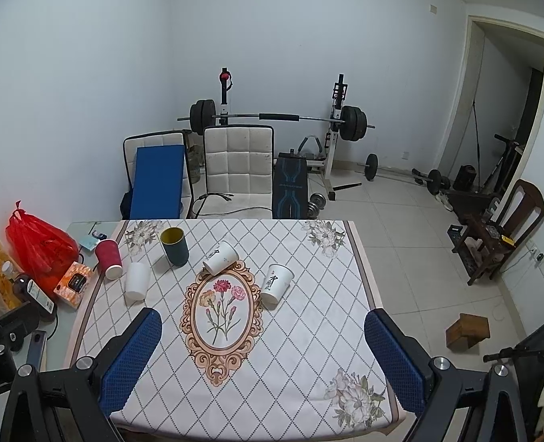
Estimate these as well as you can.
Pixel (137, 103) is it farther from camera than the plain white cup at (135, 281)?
yes

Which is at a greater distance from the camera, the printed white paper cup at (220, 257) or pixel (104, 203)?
pixel (104, 203)

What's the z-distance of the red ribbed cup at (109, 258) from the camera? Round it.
62 centimetres

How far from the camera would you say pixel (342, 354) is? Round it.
52 centimetres

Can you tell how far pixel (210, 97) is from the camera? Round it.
209 centimetres

